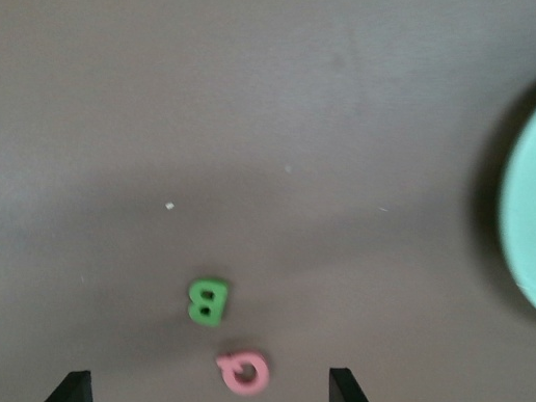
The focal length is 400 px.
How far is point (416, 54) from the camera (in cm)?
25.0
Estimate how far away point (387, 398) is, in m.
0.300
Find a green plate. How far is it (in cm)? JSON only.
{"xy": [533, 196], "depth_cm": 26.3}
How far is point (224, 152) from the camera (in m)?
0.264
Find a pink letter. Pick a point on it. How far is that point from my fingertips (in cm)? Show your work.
Where the fingertips would meet: at (210, 376), depth ≈ 16.4 cm
Pink letter: at (231, 363), depth ≈ 28.9 cm
Forward = object depth − fingertip depth = 28.9 − 16.4 = 12.5 cm
Right of the fingertips ≈ 0.6 cm
Down from the fingertips ≈ 3.6 cm
Total distance = √(forward² + right² + down²) = √(12.5² + 0.6² + 3.6²) = 13.0 cm
